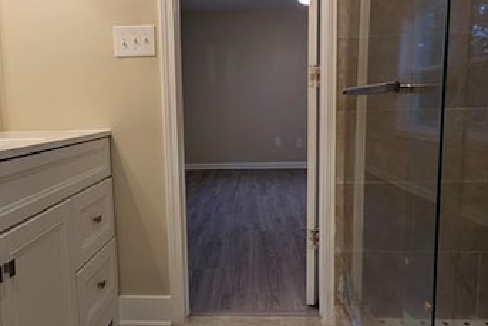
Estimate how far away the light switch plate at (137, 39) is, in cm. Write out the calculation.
Edges: (113, 41), (155, 41)
Real size ~ 17.6 cm
Apparent size = 155 - 113 = 42 px
Focal length ~ 400 px
Distance = focal length * real size / apparent size = 400 * 17.6 / 42 = 167.6 cm
